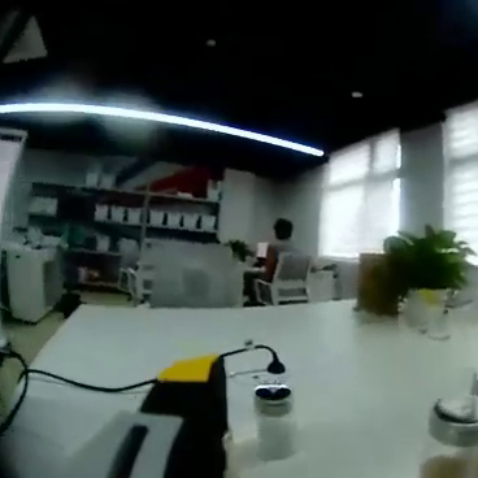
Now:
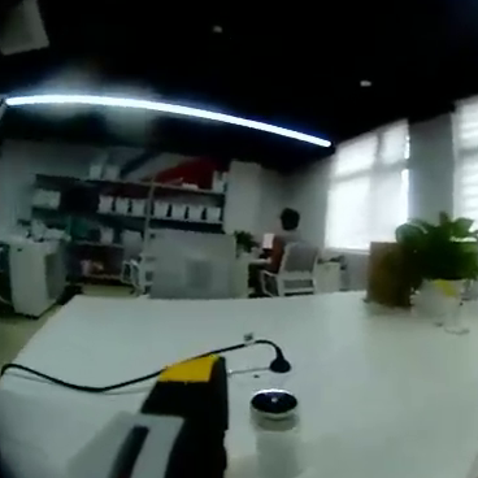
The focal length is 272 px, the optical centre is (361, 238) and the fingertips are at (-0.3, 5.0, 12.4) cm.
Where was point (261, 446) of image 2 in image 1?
[262, 432]
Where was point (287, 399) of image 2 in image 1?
[284, 390]
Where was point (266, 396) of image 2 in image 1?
[266, 389]
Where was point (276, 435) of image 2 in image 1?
[275, 421]
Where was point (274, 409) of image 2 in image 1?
[273, 397]
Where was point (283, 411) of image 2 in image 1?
[280, 398]
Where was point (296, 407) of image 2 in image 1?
[291, 396]
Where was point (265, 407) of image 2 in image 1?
[265, 395]
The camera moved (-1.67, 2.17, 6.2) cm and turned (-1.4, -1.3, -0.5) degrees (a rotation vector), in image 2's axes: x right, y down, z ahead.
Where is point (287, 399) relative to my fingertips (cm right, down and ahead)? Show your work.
Same point in image 1: (284, 390)
Lens distortion: too large to triangulate
Depth by eye ≈ 20.7 cm
Right of the camera ≈ -6.7 cm
Down from the camera ≈ 14.5 cm
From the fingertips = (right, down, depth) − fingertips = (-6.7, 14.5, 20.7) − (-0.3, 5.0, 12.4) = (-6.4, 9.5, 8.3) cm
Is that point where the fingertips would close? no
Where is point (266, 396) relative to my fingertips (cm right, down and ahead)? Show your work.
Same point in image 1: (266, 389)
Lens distortion: too large to triangulate
Depth by eye ≈ 20.4 cm
Right of the camera ≈ -8.5 cm
Down from the camera ≈ 14.2 cm
From the fingertips = (right, down, depth) − fingertips = (-8.5, 14.2, 20.4) − (-0.3, 5.0, 12.4) = (-8.2, 9.2, 8.0) cm
Is that point where the fingertips would close? no
